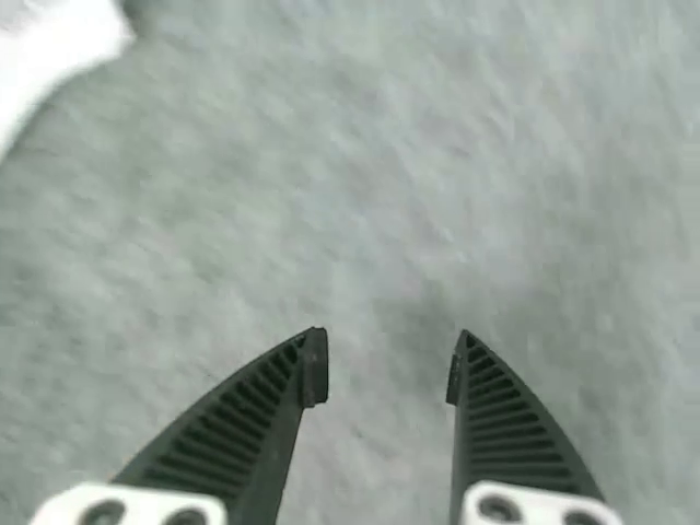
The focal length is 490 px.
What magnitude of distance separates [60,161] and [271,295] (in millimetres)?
80

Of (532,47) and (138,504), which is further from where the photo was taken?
(532,47)

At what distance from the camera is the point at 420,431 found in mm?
186

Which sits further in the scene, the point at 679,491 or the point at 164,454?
the point at 679,491

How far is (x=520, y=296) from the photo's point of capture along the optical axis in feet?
0.609

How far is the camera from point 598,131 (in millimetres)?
182

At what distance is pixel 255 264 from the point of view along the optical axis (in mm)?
171

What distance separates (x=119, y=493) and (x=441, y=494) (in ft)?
0.477

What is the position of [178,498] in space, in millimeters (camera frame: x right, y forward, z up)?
(-27, 73, -35)

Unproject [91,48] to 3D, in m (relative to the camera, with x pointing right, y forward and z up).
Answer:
(-0.085, 0.156, 0.068)

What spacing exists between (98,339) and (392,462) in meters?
0.113

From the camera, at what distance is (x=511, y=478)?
8.2 cm

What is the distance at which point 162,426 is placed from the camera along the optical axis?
17.3 cm

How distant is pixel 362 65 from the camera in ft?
0.553

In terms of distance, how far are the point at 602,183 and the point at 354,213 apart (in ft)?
0.306

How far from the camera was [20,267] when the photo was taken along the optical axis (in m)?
0.161

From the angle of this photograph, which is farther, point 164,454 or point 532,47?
point 532,47

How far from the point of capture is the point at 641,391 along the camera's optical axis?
7.72 inches

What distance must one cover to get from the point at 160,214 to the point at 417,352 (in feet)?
0.336

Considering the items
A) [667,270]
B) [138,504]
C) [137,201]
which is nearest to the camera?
[138,504]

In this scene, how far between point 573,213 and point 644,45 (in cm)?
6.6

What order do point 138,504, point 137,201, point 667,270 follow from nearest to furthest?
1. point 138,504
2. point 137,201
3. point 667,270

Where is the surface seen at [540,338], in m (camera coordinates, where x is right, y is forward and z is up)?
(0.069, 0.188, -0.029)
